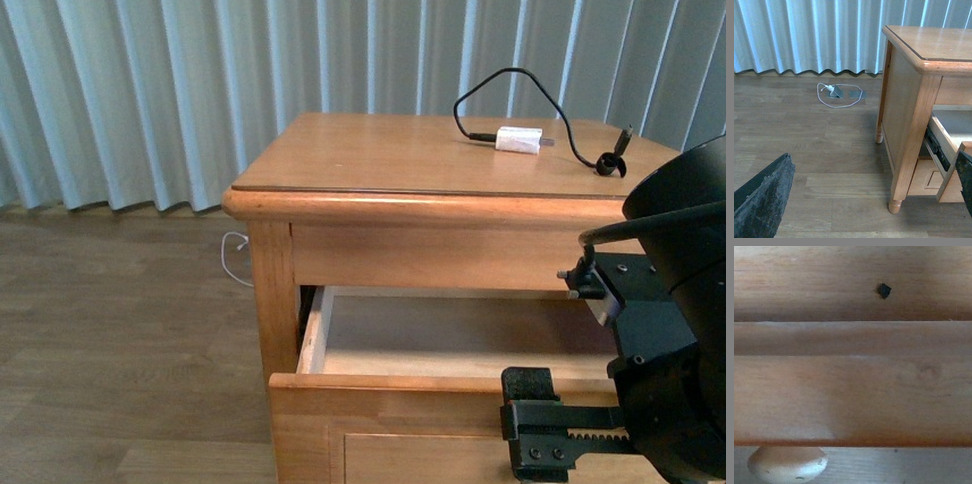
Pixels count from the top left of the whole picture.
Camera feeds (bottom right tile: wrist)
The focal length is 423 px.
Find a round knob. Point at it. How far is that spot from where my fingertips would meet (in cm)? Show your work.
Where the fingertips would meet: pixel (885, 432), depth ≈ 10.0 cm
Round knob: pixel (789, 464), depth ≈ 12.3 cm
Ahead = object depth - fingertip depth = 12.3 - 10.0 = 2.3 cm
Right of the fingertips ≈ -2.6 cm
Down from the fingertips ≈ 1.4 cm
Total distance = sqrt(ahead^2 + right^2 + down^2) = sqrt(2.3^2 + (-2.6)^2 + 1.4^2) = 3.7 cm
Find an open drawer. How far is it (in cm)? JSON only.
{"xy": [851, 386], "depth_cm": 6.7}
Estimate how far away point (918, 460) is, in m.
0.443
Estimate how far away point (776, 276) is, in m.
0.164
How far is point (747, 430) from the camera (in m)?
0.068
